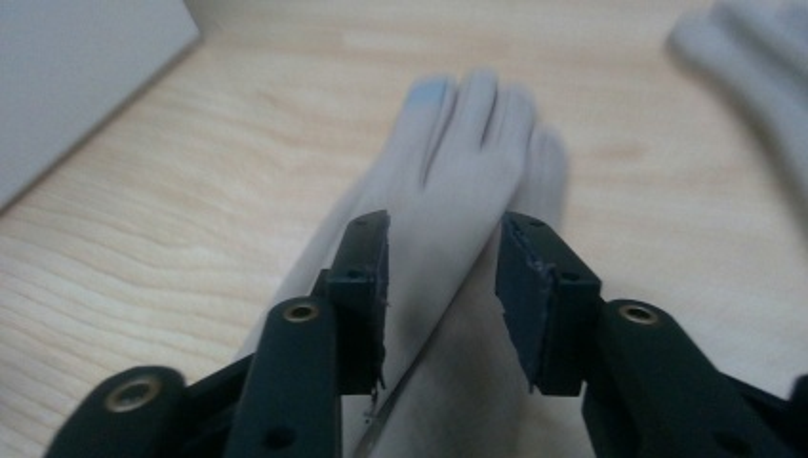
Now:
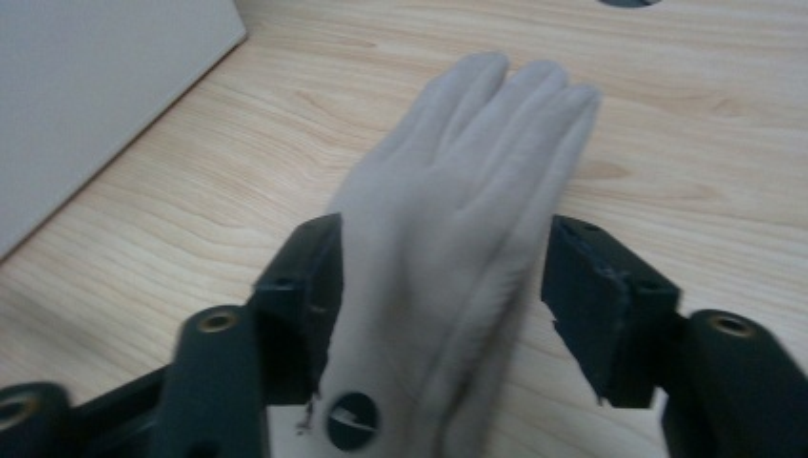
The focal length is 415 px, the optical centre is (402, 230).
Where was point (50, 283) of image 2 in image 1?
out of view
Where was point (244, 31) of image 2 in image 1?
[197, 32]
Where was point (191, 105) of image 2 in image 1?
[136, 114]
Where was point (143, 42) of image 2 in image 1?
[72, 41]
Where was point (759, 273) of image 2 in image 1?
out of view
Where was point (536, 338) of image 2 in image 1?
hidden
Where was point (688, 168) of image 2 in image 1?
[712, 145]
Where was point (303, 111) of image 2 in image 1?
[264, 112]
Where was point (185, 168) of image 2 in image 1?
[126, 183]
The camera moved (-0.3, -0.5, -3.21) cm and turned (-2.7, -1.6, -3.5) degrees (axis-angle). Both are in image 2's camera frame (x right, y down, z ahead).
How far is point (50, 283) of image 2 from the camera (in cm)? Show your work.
In image 1: out of view, so can't triangulate
Depth by eye ≈ 19.4 cm
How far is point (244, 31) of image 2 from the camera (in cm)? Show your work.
In image 1: (197, 32)
Lens distortion: small
Without the rotation = (197, 32) rotated by (2.7, 1.6, 3.5) degrees = (220, -2)
Parallax in y = -2 − 31 = -33 px
Pixels from centre = -2 − 230 = -232 px
Depth = (focal length × move down − pixels from centre × move ahead) / parallax = (415 × (-0.5) − (-232) × (-3.21)) / (-33) = (-207.5 − 744.72) / (-33) = -952.22 / (-33) = 28.9 cm
